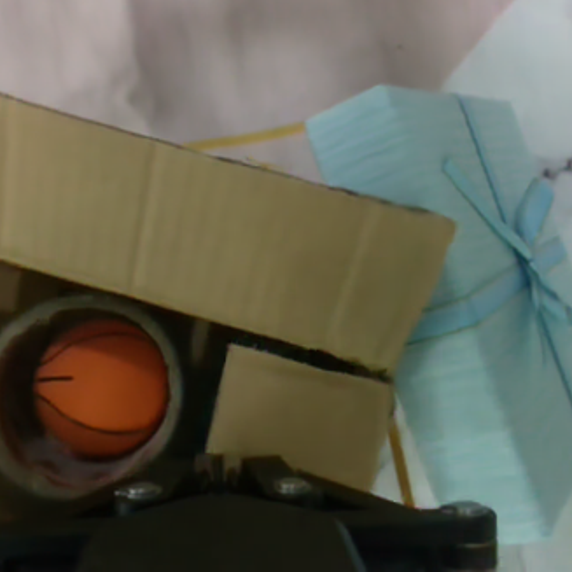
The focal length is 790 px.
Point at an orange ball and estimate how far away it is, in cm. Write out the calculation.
Pixel: (104, 368)
Endpoints: (101, 320), (101, 459)
Apparent span = 459 − 320 = 139 px
Real span ≈ 5.9 cm
Distance = focal length × real span ÷ apparent span = 790 × 5.9 ÷ 139 = 33.5 cm
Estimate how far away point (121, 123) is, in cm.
39.5
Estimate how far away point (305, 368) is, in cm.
24.7
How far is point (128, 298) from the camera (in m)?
0.34
